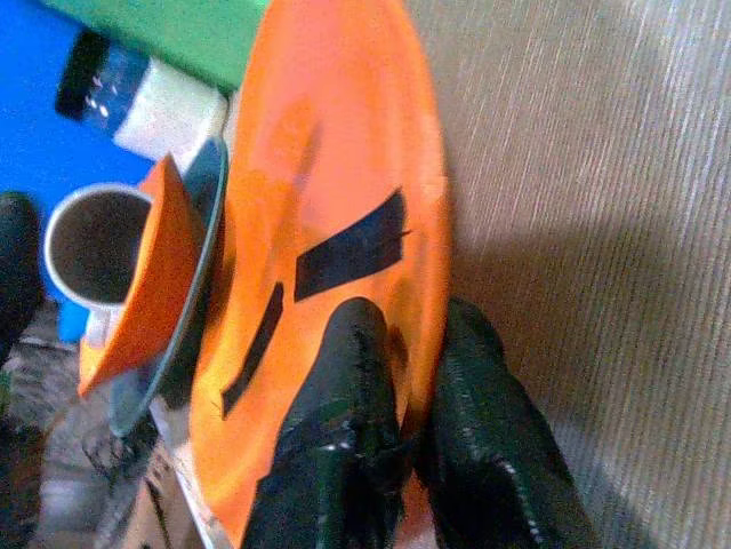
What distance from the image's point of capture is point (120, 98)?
46.0cm

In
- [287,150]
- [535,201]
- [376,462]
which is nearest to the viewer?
[376,462]

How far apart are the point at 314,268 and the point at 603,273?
0.09m

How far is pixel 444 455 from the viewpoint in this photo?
0.06 meters

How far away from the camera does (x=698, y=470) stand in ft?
0.26

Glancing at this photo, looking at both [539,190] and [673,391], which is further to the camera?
[539,190]

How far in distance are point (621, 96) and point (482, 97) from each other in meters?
0.05

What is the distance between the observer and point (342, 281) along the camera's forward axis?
0.440 ft

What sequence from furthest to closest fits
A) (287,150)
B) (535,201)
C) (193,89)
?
(193,89), (287,150), (535,201)

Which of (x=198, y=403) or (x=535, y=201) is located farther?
(x=198, y=403)

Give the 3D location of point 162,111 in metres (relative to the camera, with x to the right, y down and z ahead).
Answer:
(-0.206, -0.163, 0.468)

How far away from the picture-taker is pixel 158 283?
0.858 ft

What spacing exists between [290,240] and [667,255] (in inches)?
5.17

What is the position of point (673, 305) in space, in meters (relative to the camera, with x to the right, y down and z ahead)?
(0.059, 0.007, 0.087)

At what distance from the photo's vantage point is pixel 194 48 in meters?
0.43

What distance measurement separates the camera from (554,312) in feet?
0.34

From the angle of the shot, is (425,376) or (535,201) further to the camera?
(535,201)

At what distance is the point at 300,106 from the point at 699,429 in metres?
0.17

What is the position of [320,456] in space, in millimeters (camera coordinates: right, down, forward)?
(-6, 24, 60)

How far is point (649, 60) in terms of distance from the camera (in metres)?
0.11

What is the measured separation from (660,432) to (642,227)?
41 mm

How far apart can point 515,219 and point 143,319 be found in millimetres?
222

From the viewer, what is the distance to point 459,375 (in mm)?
67
